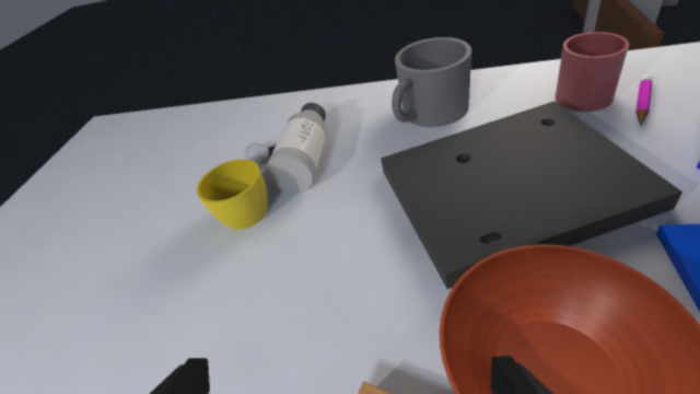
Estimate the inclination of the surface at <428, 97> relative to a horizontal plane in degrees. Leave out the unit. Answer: 88
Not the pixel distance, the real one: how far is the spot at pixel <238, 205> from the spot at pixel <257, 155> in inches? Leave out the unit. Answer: 4
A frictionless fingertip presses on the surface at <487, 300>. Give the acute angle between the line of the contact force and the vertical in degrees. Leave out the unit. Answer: 50
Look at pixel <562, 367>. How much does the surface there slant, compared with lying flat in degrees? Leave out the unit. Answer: 0
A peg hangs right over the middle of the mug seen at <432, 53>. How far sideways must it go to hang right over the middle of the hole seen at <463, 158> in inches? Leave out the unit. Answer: 5
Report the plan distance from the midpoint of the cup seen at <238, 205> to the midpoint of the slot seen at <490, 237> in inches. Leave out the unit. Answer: 9
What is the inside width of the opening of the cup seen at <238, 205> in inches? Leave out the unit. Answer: 2
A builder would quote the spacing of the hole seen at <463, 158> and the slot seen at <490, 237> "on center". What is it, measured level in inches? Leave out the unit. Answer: 4
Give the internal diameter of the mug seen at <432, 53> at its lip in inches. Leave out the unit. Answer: 3
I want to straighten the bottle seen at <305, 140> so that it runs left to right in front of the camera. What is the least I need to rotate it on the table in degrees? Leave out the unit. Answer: 81
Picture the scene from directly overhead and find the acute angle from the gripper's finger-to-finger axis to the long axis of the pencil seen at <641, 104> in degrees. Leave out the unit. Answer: 60
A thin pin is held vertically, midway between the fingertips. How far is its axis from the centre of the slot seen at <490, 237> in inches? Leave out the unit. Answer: 7
